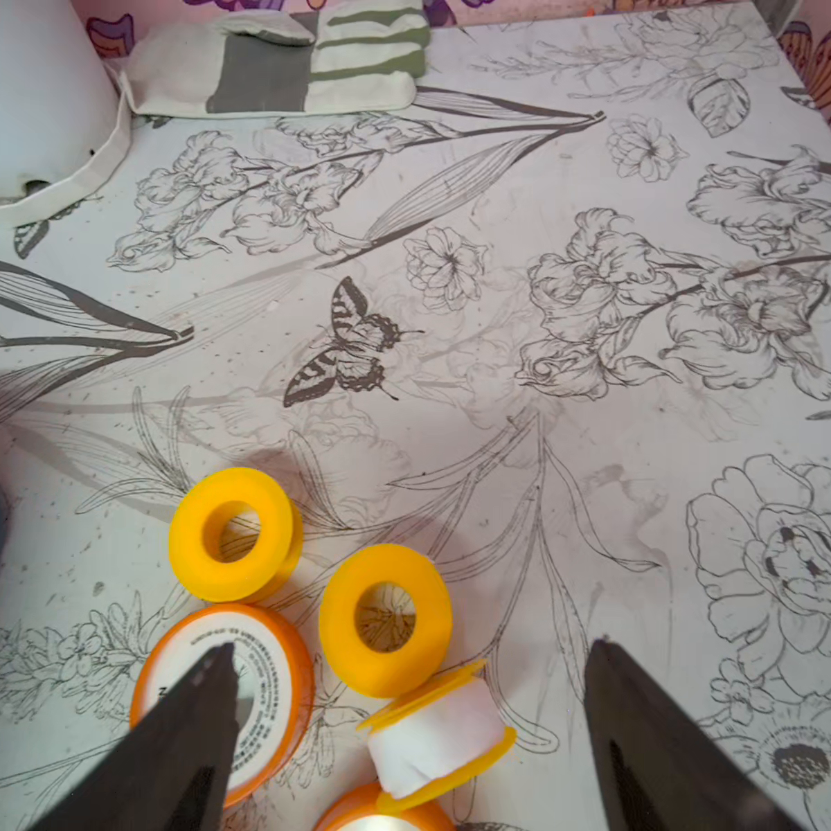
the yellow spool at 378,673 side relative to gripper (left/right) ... left
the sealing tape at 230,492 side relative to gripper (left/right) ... left
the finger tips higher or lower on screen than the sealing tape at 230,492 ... lower
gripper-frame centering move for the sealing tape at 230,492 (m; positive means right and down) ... [-0.090, 0.048]
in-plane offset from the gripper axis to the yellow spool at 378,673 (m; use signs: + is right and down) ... [-0.015, 0.092]
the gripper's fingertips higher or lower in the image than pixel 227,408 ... lower
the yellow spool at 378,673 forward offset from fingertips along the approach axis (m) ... 0.066
